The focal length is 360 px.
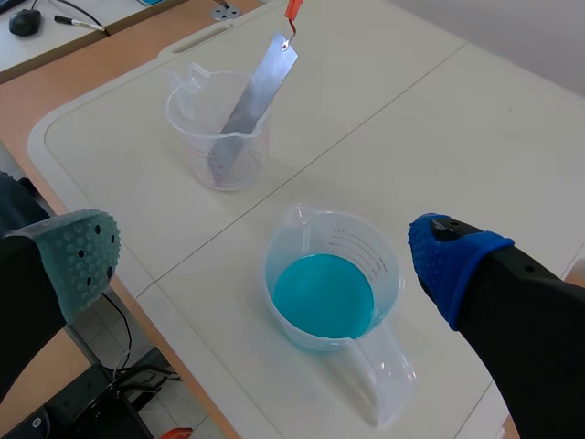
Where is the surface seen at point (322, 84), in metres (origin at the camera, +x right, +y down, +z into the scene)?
(0.031, -0.170, 0.458)

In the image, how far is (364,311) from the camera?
28.5 centimetres

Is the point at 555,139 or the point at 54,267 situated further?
the point at 555,139

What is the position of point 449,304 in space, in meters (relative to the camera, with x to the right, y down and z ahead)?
(0.040, 0.023, 0.095)

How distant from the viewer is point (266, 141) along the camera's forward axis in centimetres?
33.7

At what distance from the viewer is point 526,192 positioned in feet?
1.219

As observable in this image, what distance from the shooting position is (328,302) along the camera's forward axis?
0.967 feet

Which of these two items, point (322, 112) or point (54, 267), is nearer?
point (54, 267)

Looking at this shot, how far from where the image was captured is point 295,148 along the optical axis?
402 millimetres

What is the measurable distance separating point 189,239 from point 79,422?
11.51 inches

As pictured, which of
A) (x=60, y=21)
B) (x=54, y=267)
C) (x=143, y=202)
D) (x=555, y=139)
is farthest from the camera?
(x=60, y=21)

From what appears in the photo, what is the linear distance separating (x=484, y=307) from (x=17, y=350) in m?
0.107

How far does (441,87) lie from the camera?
1.497 feet

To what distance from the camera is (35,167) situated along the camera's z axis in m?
0.389

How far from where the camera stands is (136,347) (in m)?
1.114

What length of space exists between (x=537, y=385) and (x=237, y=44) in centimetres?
52.8

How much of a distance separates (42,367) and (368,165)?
19.53 inches

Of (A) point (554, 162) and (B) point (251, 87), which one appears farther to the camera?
(A) point (554, 162)

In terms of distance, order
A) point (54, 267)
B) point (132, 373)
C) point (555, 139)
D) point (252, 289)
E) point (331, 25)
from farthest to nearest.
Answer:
point (331, 25) → point (132, 373) → point (555, 139) → point (252, 289) → point (54, 267)

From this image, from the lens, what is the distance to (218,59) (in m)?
0.480

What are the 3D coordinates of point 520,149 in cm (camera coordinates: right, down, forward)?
(25.3, -7.7, 40.2)

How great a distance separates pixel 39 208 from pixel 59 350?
69.2 cm

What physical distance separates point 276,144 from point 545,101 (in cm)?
34.1
